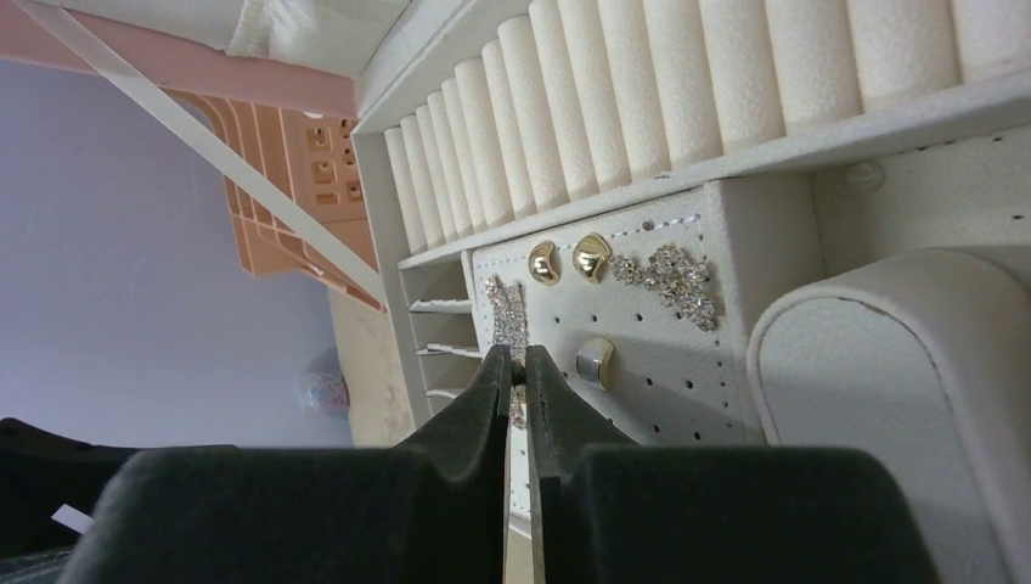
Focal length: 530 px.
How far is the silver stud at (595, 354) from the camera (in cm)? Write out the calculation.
Physical span ≈ 1.2 cm
Edge pixels: (592, 383), (597, 337)
Span in the image = √((597 - 592)² + (383 - 337)²) = 46 px
Depth = focal length × physical span / span in the image = 530 × 1.2 / 46 = 13.8 cm
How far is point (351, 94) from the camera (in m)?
0.23
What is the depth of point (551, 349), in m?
0.16
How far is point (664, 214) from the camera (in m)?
0.12
